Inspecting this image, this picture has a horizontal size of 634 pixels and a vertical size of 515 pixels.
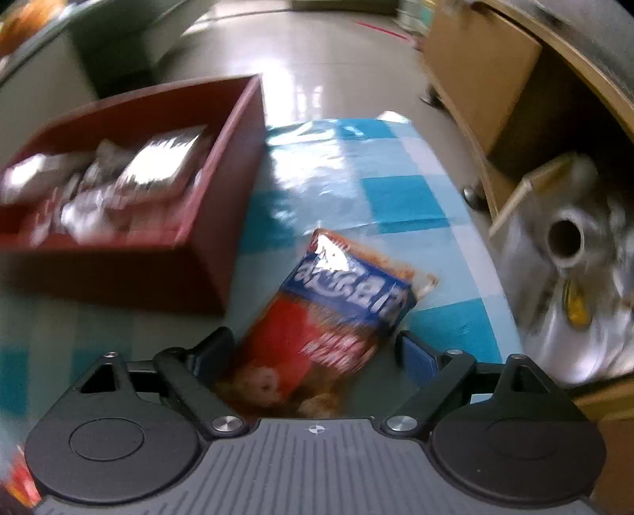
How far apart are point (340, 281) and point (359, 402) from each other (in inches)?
2.55

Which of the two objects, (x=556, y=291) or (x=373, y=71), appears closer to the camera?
(x=556, y=291)

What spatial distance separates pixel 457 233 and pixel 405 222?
39mm

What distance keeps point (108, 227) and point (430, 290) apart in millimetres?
222

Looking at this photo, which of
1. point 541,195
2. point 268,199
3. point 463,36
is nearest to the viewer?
point 268,199

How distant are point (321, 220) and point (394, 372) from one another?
0.350 ft

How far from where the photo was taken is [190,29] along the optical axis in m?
1.11

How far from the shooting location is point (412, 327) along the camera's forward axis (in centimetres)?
15.8

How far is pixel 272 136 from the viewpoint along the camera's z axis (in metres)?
0.25

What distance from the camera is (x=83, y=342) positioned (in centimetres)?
14.8

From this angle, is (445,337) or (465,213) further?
(465,213)

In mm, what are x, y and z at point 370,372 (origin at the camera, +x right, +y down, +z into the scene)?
(28, 54, 146)

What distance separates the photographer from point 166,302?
0.14 meters

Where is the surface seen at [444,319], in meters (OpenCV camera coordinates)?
(0.075, 0.030, 0.160)

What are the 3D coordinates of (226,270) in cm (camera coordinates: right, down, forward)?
(-4.9, 0.1, 15.6)

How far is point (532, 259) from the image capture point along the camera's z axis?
255mm

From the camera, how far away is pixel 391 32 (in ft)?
3.29

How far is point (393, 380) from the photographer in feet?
0.47

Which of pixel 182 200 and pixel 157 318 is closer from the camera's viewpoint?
pixel 157 318

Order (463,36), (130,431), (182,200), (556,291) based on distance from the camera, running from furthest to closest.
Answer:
(463,36)
(556,291)
(182,200)
(130,431)

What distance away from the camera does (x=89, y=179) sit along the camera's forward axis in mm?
198

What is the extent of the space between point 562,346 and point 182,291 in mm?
342

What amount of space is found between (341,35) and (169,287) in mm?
1292
